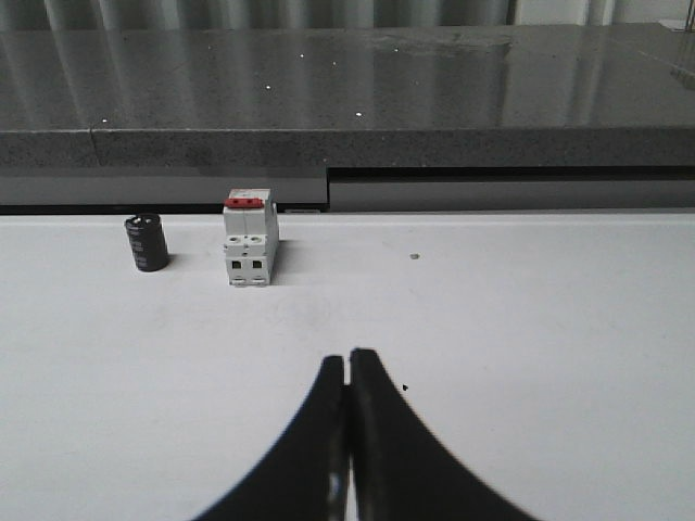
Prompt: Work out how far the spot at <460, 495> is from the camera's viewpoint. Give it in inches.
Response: ~2.5 inches

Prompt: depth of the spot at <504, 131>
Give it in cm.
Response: ~51.8 centimetres

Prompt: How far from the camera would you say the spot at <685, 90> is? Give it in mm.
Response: ~617 millimetres

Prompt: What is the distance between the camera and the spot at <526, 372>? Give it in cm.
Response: ~37.1 centimetres

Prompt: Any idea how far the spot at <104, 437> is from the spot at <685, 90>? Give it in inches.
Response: ~26.7 inches

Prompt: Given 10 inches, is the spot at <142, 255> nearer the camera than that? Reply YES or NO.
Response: NO

